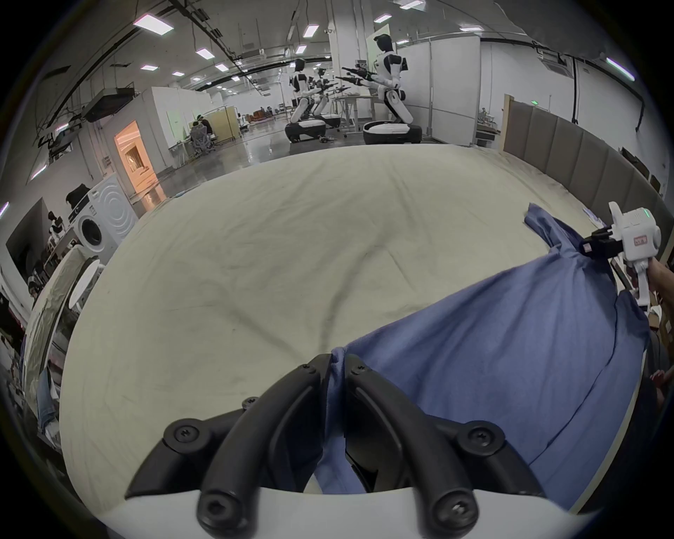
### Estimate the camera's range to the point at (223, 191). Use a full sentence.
The point at (223, 191) has a depth from the camera of 52.3 cm.

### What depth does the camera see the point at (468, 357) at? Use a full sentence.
In camera coordinates, the point at (468, 357) has a depth of 15.0 cm.

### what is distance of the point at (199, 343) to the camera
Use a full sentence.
Relative to the camera, the point at (199, 343) sits at a depth of 19.0 cm.

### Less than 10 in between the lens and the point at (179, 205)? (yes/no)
No.

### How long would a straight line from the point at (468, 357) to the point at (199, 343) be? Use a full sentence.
The distance separating the point at (468, 357) and the point at (199, 343) is roughly 28.9 cm.

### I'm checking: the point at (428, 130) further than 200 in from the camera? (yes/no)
No.

